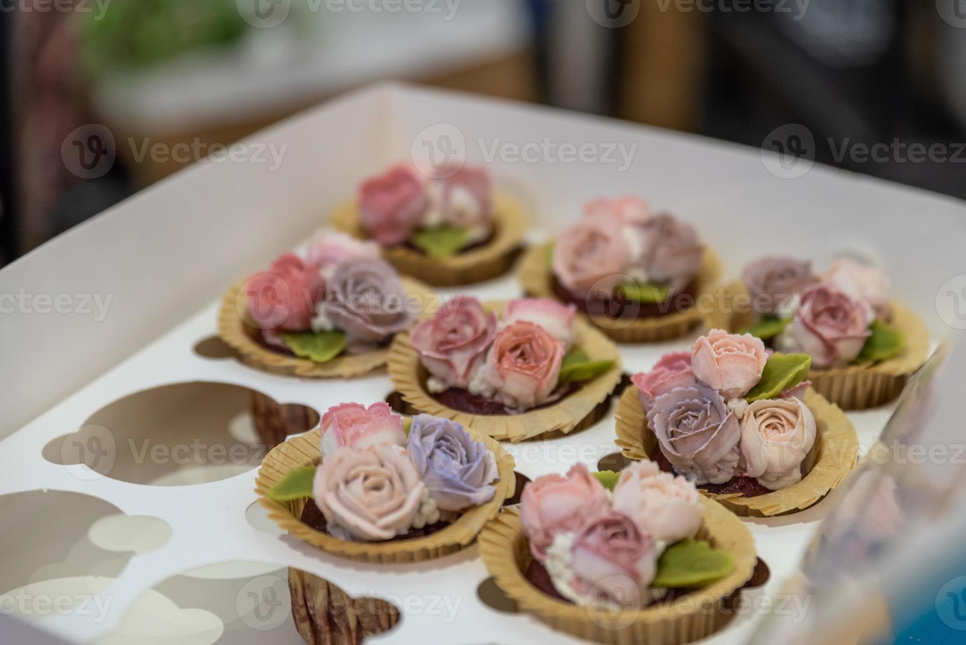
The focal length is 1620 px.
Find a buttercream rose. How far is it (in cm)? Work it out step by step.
Pixel: (372, 494)
Endpoints: (313, 484), (435, 505)
Size in pixels = sqrt((435 - 313)^2 + (505 - 484)^2) = 124 px
True size ≈ 3.4 cm
Depth = focal length * true size / size in pixels = 1620 * 3.4 / 124 = 44.4 cm
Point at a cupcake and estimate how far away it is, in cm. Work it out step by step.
Pixel: (385, 485)
Endpoints: (256, 483), (513, 485)
Size in pixels = sqrt((513 - 256)^2 + (485 - 483)^2) = 257 px
True size ≈ 7.1 cm
Depth = focal length * true size / size in pixels = 1620 * 7.1 / 257 = 44.8 cm
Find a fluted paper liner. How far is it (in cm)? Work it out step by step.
Pixel: (375, 550)
Endpoints: (255, 491), (493, 516)
Size in pixels = sqrt((493 - 255)^2 + (516 - 491)^2) = 239 px
True size ≈ 6.7 cm
Depth = focal length * true size / size in pixels = 1620 * 6.7 / 239 = 45.4 cm
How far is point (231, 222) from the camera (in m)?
0.596
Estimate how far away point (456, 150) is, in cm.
66.3
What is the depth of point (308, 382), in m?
0.536
